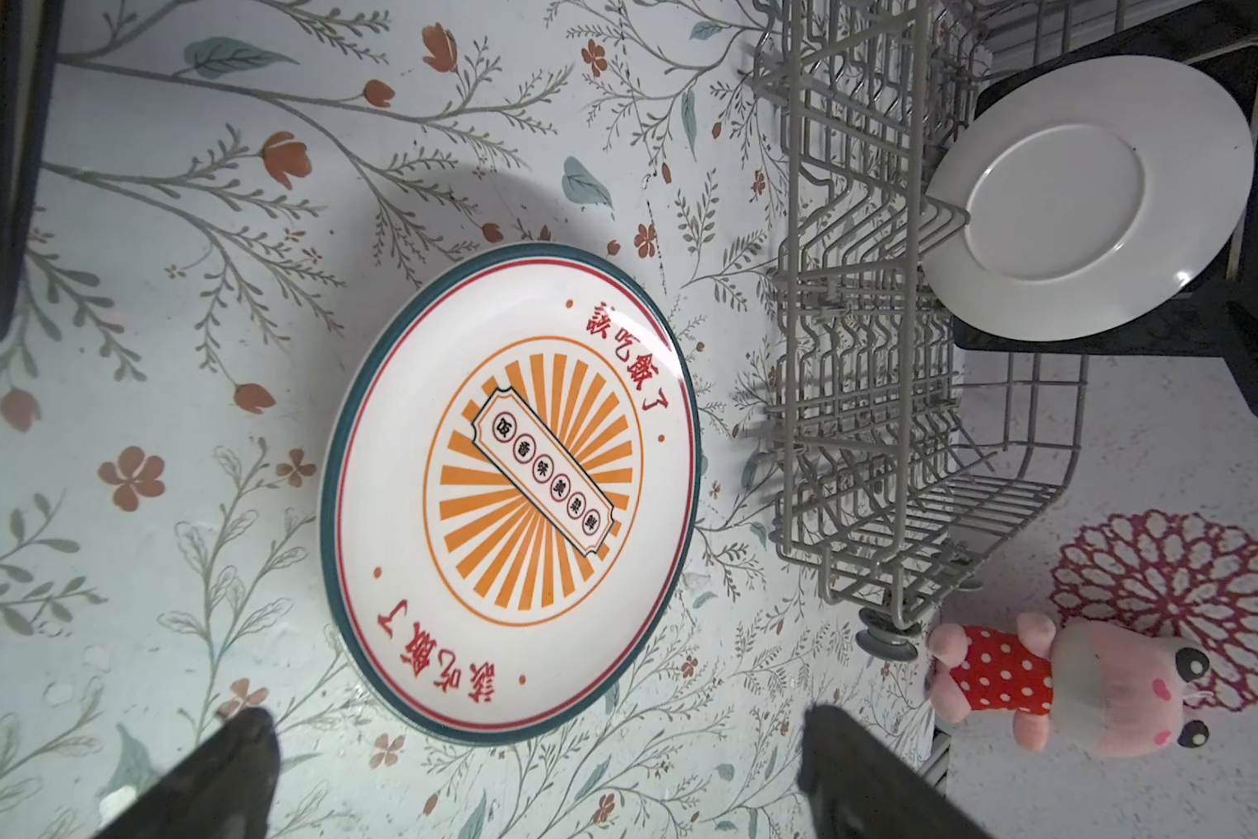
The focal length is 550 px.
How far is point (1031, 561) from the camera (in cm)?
57.9
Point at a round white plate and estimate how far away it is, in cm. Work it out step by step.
Position in the image: (1100, 171)
Endpoints: (1013, 92), (1158, 304)
Span in the image = √((1158 − 1013)² + (304 − 92)²) = 257 px
Real span ≈ 15.9 cm
Depth = focal length × real span ÷ span in the image = 550 × 15.9 ÷ 257 = 34.0 cm
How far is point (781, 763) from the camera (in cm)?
40.6
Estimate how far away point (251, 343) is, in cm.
17.5
